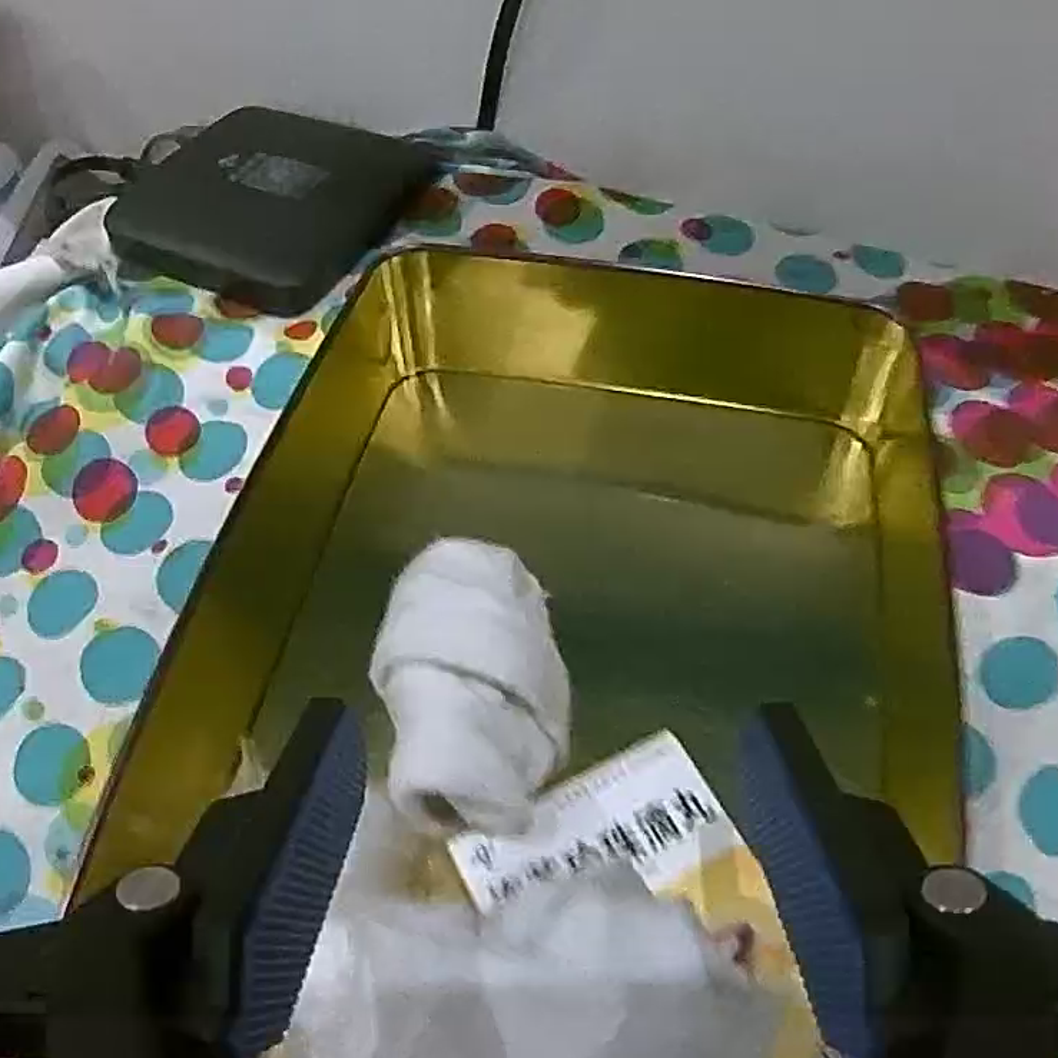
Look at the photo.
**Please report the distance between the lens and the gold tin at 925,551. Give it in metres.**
I'd say 0.188 metres.

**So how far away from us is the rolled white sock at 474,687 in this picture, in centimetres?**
The depth is 16.0 centimetres.

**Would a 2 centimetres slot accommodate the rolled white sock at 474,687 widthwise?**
no

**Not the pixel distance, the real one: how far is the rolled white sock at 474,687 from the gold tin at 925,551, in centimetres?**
That's roughly 10.6 centimetres.

